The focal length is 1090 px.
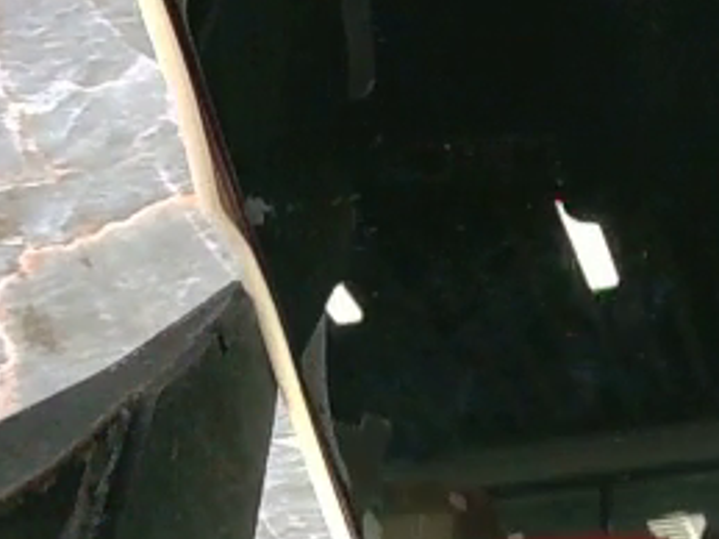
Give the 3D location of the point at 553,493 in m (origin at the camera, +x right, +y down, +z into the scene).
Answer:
(0.028, 0.032, 0.157)

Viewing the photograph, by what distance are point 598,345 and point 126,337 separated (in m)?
0.13

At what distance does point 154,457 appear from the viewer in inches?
4.17

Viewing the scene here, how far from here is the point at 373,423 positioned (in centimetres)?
15.3

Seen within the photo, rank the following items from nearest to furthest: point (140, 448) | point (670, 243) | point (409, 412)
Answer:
1. point (140, 448)
2. point (670, 243)
3. point (409, 412)

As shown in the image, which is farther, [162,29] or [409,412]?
[409,412]

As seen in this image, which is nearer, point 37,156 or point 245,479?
point 245,479

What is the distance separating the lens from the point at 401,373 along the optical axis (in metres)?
0.15

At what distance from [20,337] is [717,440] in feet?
0.52

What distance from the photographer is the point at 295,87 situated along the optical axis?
12.2 centimetres

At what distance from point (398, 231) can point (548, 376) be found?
2.9 cm

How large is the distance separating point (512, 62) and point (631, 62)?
1.3cm

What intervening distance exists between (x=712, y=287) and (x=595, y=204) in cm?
1.9

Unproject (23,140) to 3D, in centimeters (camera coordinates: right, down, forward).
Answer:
(-6.6, -2.6, 23.2)

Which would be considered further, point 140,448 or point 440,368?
point 440,368

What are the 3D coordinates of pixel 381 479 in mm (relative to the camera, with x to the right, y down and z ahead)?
(4, 30, 160)

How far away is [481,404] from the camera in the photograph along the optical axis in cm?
14.8

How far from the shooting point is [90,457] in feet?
0.31

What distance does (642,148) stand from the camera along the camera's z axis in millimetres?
120

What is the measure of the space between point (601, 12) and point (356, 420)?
6.8 centimetres

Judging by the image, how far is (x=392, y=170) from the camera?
0.13 meters

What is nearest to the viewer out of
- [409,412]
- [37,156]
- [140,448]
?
[140,448]

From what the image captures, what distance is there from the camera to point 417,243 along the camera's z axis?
134 millimetres
